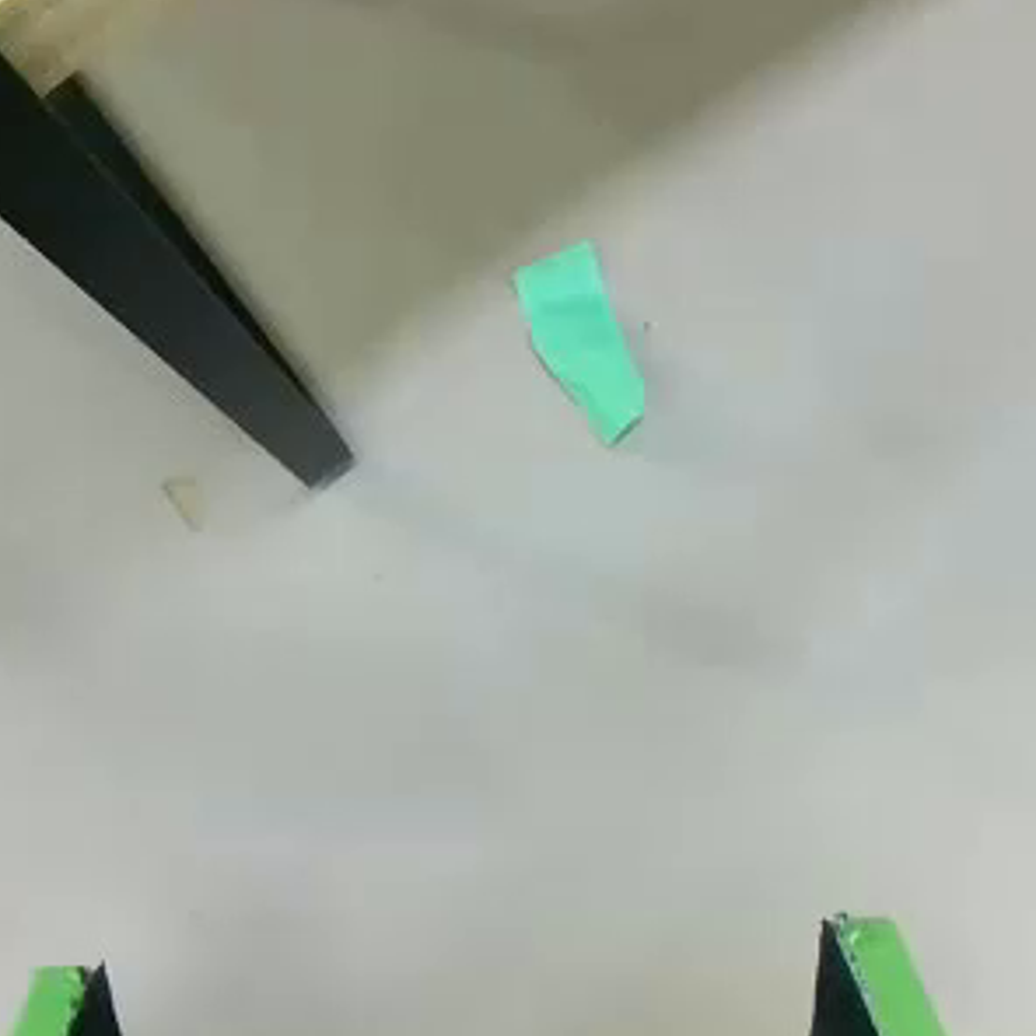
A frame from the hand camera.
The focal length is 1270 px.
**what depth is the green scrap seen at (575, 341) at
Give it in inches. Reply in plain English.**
About 9.7 inches.

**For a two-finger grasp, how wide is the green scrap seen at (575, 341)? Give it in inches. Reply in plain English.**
About 0.7 inches, judging by the image.

